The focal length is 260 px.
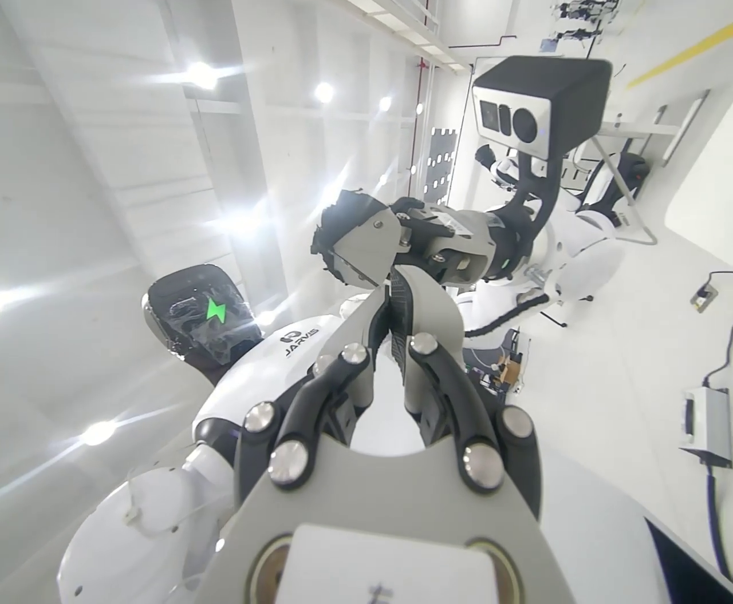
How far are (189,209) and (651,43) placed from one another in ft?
16.245

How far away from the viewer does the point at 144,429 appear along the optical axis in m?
2.919

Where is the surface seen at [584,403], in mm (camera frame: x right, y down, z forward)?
(1420, 875, 1845)

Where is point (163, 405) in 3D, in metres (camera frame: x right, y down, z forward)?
(-2.730, 1.491, 3.101)

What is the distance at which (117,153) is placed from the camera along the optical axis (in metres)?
1.789

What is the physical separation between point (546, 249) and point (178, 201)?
9.435ft

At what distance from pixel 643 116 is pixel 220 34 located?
4.046 metres

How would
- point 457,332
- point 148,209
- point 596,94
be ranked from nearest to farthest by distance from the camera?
point 457,332
point 596,94
point 148,209

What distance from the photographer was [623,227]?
246.5cm

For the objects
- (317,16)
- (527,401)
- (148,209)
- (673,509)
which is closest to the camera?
(673,509)

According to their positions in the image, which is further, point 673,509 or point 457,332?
point 673,509

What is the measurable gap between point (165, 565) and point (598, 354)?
8.402 ft

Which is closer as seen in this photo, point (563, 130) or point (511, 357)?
point (563, 130)

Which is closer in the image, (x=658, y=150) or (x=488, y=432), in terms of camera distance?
(x=488, y=432)

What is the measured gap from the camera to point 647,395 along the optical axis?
1.407m

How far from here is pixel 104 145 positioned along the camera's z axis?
1.728 metres

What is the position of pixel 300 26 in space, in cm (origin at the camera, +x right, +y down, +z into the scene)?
(-101.2, -296.1, 295.3)

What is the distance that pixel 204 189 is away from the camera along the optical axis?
239.7 centimetres

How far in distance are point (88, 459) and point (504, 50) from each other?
7617 mm

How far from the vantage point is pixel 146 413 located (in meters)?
2.894

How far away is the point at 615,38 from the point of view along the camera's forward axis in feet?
9.861

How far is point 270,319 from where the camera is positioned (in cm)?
399.3

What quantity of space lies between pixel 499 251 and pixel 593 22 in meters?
4.948
